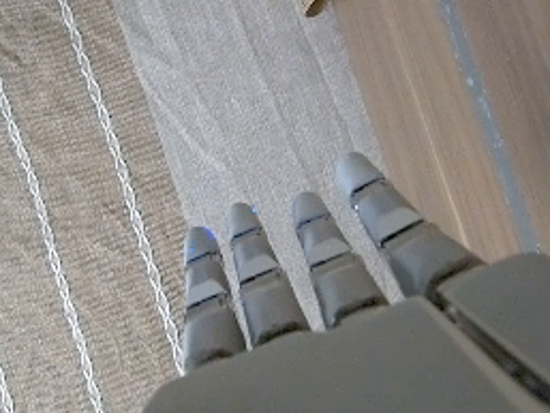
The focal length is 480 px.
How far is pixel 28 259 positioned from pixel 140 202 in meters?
0.15

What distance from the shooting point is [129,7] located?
535 millimetres

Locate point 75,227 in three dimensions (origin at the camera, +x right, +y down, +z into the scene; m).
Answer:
(-0.231, 0.023, 0.526)

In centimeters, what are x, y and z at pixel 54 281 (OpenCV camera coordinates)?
(-25.7, 8.0, 52.4)

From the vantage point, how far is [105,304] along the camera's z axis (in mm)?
523

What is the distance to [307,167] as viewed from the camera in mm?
528

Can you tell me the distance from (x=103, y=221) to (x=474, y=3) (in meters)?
0.42

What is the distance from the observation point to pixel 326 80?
20.94 inches

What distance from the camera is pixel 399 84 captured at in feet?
1.28

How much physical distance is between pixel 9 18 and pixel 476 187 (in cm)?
53.4

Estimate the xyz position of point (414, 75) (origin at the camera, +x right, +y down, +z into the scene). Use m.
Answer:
(0.095, -0.084, 0.352)

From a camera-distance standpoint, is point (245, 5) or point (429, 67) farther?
point (245, 5)

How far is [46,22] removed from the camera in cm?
53.7

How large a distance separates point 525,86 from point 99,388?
0.49 metres

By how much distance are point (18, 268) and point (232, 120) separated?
11.65 inches

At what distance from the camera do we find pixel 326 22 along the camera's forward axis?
53.4cm

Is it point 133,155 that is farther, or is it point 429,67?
point 133,155

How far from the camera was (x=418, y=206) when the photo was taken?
450 mm

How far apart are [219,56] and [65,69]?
0.18m

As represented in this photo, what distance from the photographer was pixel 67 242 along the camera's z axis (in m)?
0.53
